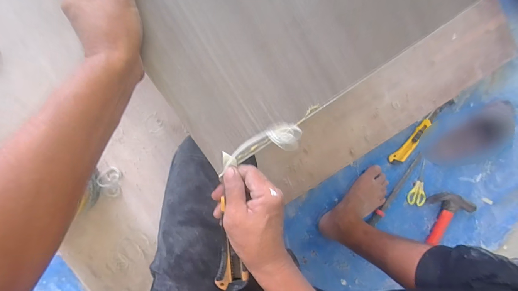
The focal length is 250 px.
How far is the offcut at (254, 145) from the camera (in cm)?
28.5
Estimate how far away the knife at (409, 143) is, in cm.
65.7
